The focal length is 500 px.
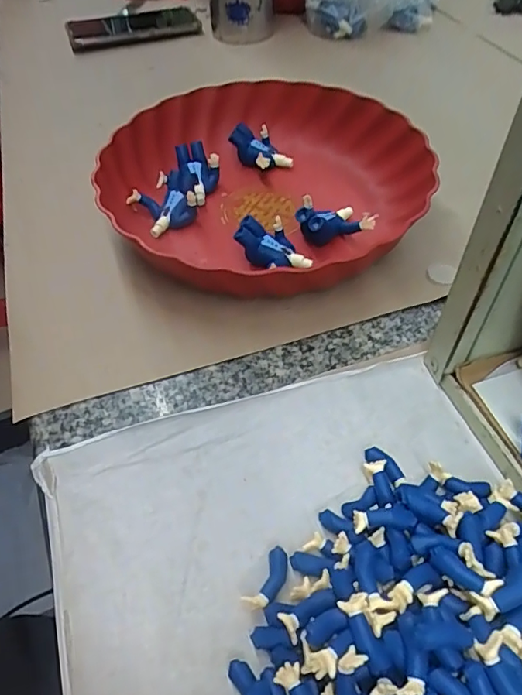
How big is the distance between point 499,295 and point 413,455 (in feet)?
0.316

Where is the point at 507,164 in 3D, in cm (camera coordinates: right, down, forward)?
(10.0, -7.5, 20.5)

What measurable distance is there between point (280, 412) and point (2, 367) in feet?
3.805

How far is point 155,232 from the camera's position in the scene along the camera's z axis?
0.384 m

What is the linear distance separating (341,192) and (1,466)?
953 millimetres

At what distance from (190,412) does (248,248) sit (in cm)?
12.7

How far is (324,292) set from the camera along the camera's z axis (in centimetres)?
34.1

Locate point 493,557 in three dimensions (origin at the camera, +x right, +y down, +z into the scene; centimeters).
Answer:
(10.1, 9.2, 22.0)

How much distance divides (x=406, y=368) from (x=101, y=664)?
22.2 centimetres

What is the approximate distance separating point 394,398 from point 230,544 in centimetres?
12.5

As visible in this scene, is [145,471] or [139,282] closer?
[145,471]

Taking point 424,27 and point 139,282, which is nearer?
point 139,282

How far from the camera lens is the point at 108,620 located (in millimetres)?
230

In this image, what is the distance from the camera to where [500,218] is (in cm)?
21.5

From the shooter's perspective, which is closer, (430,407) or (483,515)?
(483,515)

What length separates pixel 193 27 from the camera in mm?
600

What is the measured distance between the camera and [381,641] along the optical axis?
205mm

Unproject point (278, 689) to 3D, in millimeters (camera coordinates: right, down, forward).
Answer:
(7, 138, 203)

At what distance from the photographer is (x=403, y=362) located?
0.313 meters

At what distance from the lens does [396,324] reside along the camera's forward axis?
0.332m

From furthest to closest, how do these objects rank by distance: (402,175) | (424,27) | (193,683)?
(424,27)
(402,175)
(193,683)

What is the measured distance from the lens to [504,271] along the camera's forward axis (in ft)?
0.765

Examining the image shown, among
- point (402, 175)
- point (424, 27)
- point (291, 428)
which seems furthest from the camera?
point (424, 27)
